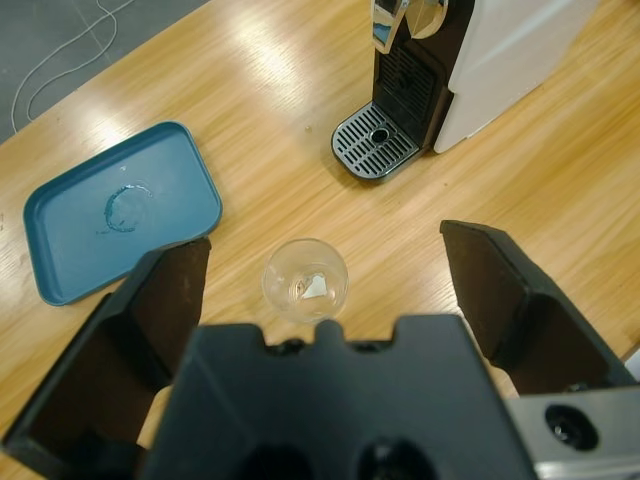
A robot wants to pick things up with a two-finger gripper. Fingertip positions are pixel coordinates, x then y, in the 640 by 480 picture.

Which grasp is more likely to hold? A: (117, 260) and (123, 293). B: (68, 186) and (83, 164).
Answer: A

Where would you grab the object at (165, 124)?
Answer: [[17, 245], [54, 233]]

